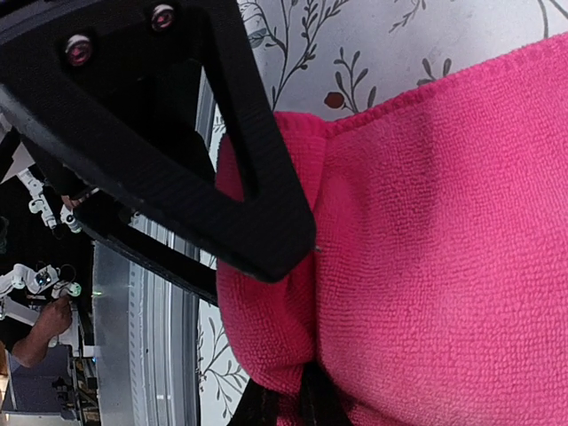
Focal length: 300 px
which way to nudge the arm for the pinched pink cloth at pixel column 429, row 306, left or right Right.
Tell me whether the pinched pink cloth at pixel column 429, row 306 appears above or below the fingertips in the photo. Above.
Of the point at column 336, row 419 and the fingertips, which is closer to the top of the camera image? The fingertips.
